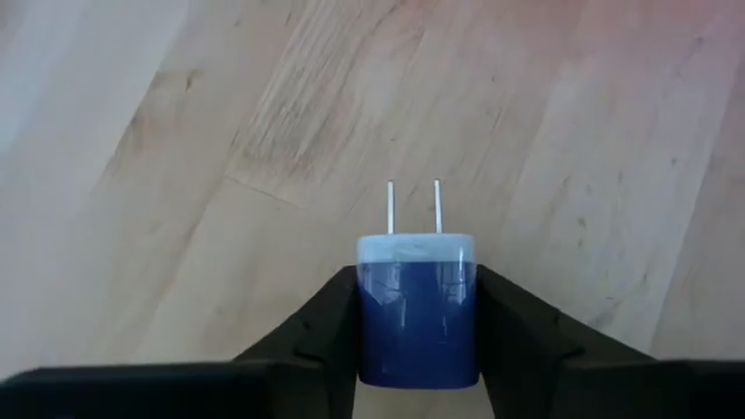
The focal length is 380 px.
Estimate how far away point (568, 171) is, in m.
0.088
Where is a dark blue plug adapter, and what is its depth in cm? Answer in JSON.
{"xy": [416, 309], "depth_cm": 8.2}
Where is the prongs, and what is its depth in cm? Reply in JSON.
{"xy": [439, 210], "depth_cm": 9.1}
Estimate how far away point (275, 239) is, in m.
0.100
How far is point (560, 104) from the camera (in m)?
0.090
